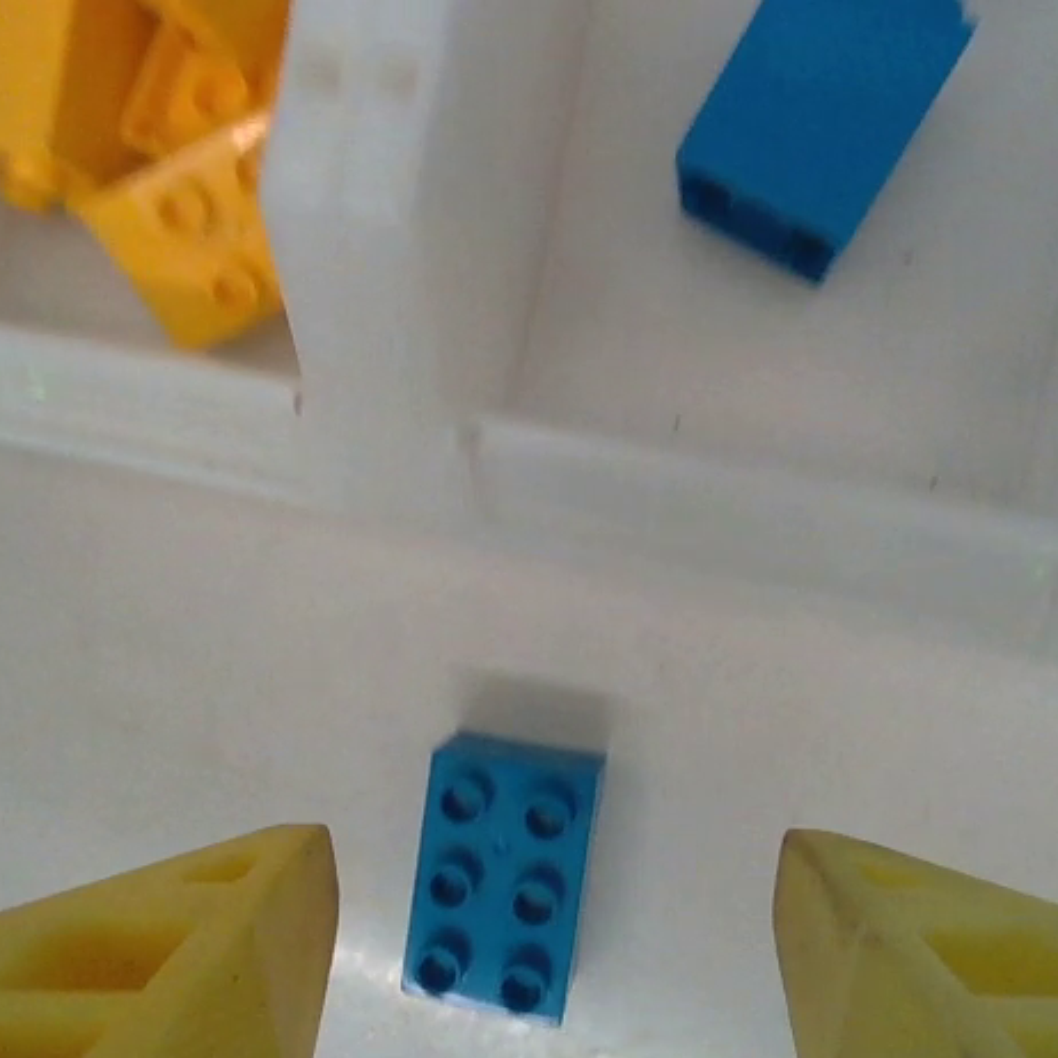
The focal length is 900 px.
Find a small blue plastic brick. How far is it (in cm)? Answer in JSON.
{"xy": [502, 878], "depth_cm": 16.8}
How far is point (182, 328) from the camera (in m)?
0.177
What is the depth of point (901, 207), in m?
0.171
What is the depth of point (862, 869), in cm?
8.1
